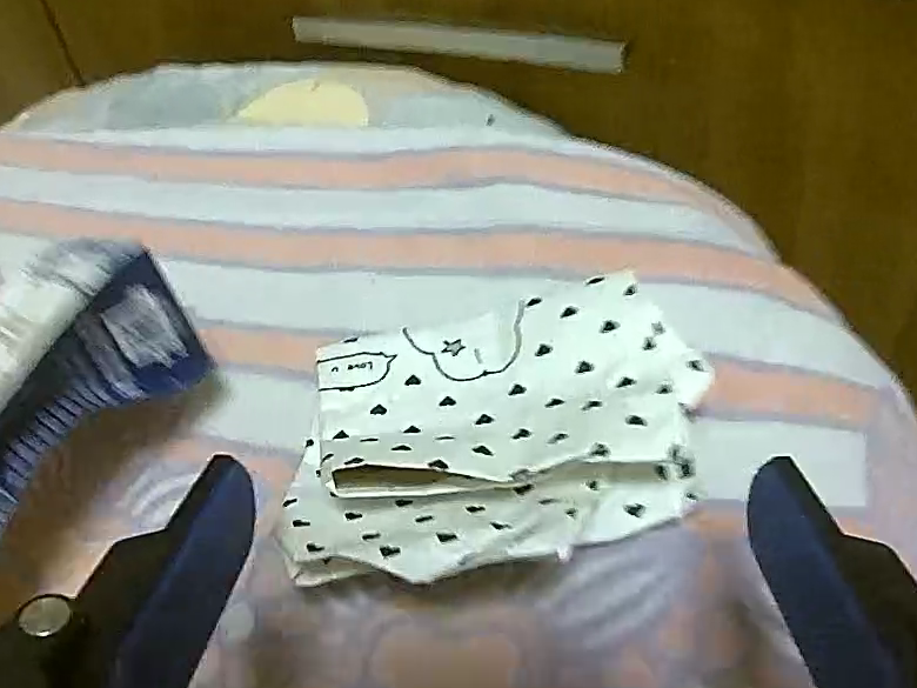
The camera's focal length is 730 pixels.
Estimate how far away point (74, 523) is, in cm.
15.7
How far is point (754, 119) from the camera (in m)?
0.242
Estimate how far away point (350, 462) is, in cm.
13.7
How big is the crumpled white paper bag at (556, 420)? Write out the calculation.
True size ≈ 9.1 cm
Endpoints: (299, 465), (707, 394)
Size in pixels = sqrt((707 - 299)^2 + (465 - 394)^2) = 414 px
